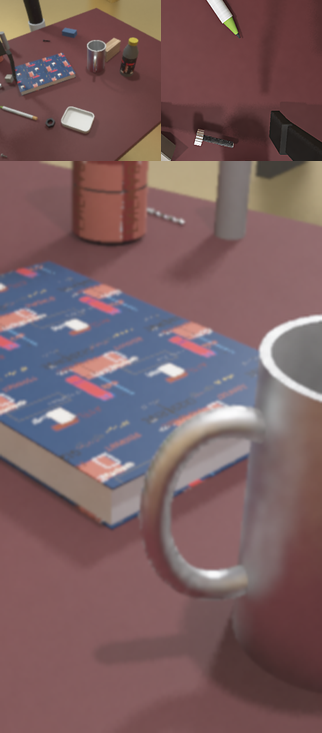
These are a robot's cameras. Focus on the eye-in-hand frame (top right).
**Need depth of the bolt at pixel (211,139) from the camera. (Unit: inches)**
6.5 inches.

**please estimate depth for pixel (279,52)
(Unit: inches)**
6.5 inches.

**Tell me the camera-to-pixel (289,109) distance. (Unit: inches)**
7.0 inches.

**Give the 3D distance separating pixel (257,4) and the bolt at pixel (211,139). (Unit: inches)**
4.7 inches.

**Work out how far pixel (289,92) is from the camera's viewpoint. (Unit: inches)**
6.9 inches.

